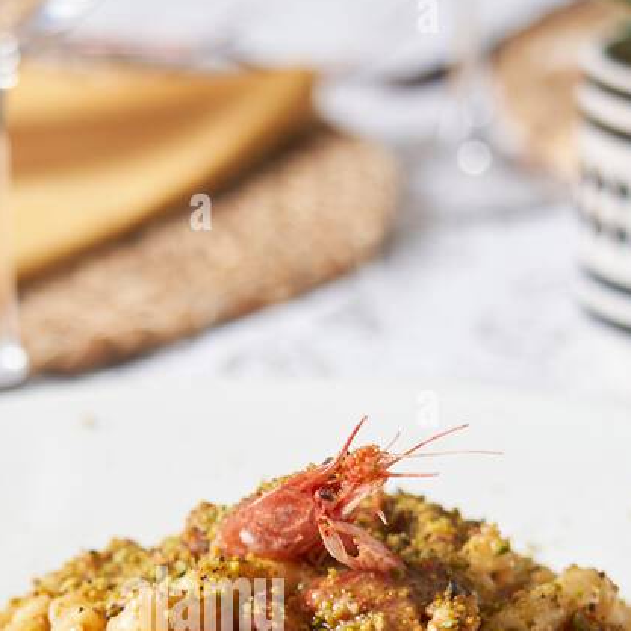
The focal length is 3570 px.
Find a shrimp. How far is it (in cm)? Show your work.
Pixel: (324, 509)
Opposite edges: (221, 553), (466, 425)
Size in the image = sqrt((466 - 221)^2 + (553 - 425)^2) = 276 px
Actual size: about 5.0 cm
Distance from the camera = focal length * actual size / size in the image = 3570 * 5.0 / 276 = 64.7 cm
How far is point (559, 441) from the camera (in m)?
0.754
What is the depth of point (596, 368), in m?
0.893
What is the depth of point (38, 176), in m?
0.999
